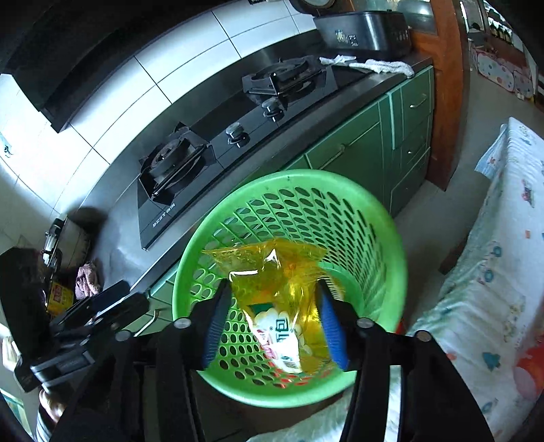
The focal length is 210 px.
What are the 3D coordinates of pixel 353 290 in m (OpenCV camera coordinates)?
(0.156, 0.111, 0.363)

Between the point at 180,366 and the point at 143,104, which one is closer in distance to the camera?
the point at 180,366

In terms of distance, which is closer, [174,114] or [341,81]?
[341,81]

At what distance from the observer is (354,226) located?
0.250m

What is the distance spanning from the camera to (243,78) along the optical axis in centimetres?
54.7

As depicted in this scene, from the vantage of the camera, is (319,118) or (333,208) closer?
(333,208)

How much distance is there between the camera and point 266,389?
150mm

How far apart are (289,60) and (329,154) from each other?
0.421 metres

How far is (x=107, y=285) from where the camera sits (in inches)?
15.52

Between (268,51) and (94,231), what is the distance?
1.022m

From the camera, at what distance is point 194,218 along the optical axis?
0.355m

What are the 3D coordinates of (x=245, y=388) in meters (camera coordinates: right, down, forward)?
(-0.023, 0.145, 0.153)

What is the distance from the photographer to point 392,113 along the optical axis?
1.475 ft

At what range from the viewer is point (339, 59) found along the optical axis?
1.649ft

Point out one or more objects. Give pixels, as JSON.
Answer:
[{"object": "patterned cloth", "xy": [503, 272]}, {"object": "yellow see-through snack wrapper", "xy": [272, 272]}]

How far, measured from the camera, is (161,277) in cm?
38.3

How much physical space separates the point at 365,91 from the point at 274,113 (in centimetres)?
22.4

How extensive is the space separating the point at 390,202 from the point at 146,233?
0.878 metres
